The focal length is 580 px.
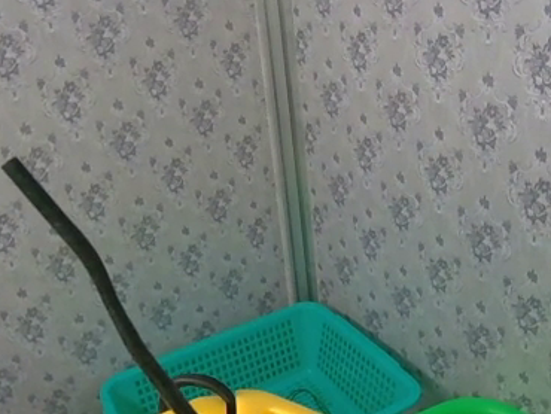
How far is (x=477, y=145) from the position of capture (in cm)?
61.4

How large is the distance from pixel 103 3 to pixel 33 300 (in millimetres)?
370

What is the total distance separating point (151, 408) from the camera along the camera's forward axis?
806 millimetres

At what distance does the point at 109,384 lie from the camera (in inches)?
30.18

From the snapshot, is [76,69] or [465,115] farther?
[76,69]

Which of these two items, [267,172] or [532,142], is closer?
[532,142]

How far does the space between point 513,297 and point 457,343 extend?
11.7 cm

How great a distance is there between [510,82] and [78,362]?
617mm

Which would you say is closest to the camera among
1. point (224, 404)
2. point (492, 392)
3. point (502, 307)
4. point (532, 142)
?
point (224, 404)

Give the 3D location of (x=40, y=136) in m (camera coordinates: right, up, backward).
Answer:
(-0.273, 0.083, -0.656)

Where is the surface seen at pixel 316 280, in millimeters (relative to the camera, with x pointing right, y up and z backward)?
(64, -118, -943)

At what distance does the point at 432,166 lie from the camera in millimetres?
671

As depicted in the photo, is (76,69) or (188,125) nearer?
(76,69)

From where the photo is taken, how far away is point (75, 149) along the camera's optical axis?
0.684 m

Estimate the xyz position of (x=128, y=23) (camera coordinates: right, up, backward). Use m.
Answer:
(-0.176, 0.221, -0.684)

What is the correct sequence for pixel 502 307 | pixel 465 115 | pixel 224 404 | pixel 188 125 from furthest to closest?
pixel 188 125 → pixel 502 307 → pixel 465 115 → pixel 224 404

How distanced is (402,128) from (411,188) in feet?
0.239

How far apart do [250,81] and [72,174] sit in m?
0.279

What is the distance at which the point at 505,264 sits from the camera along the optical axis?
63.3 cm

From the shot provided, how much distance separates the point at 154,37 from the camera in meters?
0.708

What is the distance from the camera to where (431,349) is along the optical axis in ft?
2.532

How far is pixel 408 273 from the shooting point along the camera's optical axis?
76.0 cm

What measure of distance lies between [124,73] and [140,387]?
0.425m
